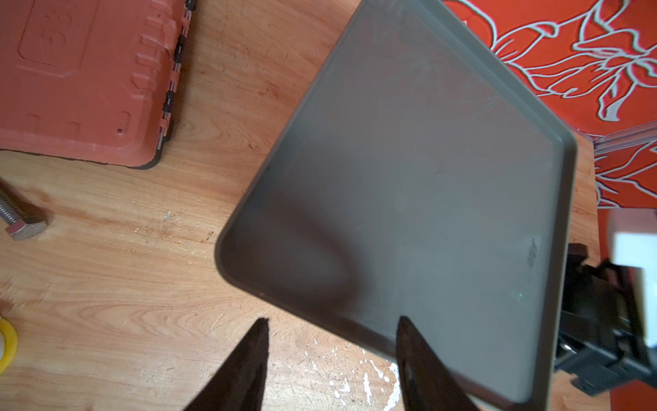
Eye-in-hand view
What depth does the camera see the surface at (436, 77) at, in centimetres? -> 15.7 centimetres
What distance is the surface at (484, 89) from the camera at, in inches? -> 6.8 inches
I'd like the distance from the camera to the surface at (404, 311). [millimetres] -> 124 millimetres
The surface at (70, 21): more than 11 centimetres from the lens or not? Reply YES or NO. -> YES
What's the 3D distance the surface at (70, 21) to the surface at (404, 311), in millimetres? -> 362 millimetres
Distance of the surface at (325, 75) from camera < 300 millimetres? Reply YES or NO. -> YES
